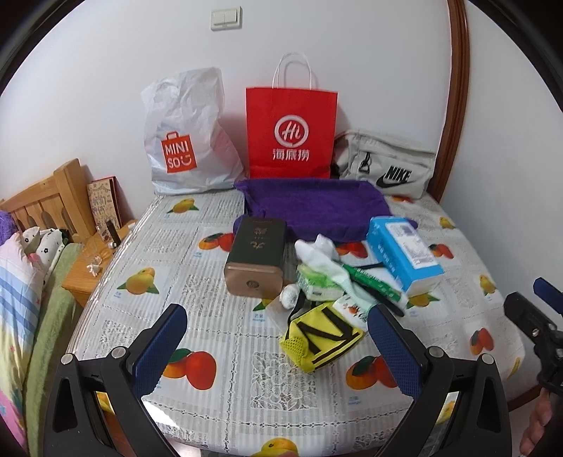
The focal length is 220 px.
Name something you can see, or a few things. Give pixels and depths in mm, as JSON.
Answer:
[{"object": "white glove", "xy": [322, 254], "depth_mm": 295}, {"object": "grey Nike bag", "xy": [383, 165], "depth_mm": 531}, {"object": "white Miniso bag", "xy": [186, 140], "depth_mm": 419}, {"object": "red paper bag", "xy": [290, 129], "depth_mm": 492}, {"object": "dark tin", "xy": [254, 256], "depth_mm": 297}, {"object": "blue tissue pack", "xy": [403, 251], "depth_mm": 320}]

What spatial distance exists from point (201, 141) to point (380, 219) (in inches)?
16.38

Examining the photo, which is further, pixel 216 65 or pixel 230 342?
pixel 216 65

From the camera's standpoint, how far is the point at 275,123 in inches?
19.03

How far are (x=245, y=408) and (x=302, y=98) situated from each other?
0.606m

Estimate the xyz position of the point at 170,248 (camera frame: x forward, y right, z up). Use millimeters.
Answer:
(390, -213, -7)

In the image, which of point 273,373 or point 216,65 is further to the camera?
point 216,65

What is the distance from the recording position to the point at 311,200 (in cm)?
52.7

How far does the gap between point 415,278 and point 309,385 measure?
218 mm

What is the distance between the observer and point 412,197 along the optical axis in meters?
0.588

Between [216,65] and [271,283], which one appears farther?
[216,65]

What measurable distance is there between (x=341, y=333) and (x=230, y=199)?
0.407 meters

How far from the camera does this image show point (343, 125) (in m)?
0.593

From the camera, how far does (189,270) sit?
0.352 metres

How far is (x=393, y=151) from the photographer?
20.51 inches

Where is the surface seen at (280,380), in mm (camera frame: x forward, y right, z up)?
(227, 4, -166)

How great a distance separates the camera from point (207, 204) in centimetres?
50.7

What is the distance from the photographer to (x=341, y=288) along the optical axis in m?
0.281
